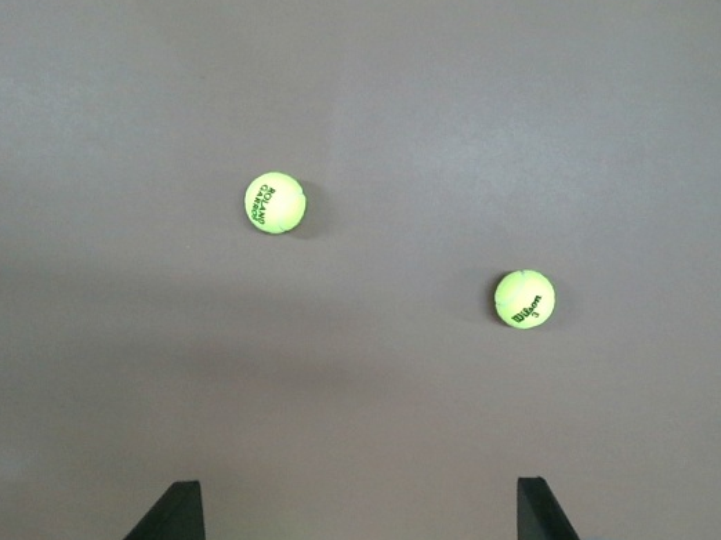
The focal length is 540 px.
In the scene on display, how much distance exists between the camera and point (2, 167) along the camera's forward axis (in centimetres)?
67.8

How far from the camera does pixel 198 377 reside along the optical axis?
0.689 metres

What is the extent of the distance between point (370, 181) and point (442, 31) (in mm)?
192

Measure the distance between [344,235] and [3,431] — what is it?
0.516 metres

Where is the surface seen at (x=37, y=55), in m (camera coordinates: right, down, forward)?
(-0.379, -0.252, 0.662)

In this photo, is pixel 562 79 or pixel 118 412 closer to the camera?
pixel 562 79

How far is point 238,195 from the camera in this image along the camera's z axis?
663 mm

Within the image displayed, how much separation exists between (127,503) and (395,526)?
14.07 inches

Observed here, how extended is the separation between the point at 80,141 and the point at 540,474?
70.9 cm

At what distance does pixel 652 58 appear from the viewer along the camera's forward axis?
61.2 cm

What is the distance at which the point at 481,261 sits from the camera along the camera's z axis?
0.651 metres

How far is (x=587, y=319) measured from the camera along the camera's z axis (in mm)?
648

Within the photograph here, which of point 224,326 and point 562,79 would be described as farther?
point 224,326

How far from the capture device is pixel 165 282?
26.76 inches

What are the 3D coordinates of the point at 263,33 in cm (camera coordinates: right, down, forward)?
(-11.3, -27.5, 64.1)

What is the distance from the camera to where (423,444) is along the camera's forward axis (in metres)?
0.678

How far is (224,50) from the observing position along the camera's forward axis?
647mm

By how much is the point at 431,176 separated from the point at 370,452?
359mm

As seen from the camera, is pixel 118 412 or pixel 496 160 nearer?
pixel 496 160

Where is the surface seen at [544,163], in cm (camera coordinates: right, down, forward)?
(22.1, -12.7, 63.3)

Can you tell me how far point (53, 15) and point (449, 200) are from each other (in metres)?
0.512
